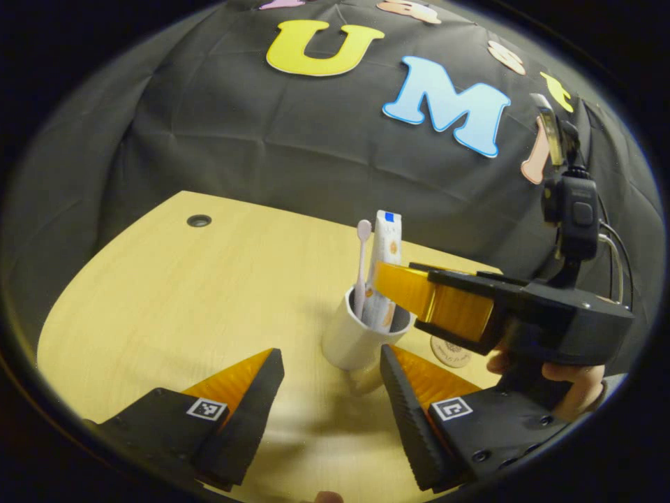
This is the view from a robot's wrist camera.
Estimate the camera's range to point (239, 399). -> It's about 2.8 inches away.
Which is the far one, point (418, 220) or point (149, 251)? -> Point (418, 220) is more distant.
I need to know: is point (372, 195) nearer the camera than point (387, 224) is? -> no
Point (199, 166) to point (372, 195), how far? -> I get 23.0 inches.
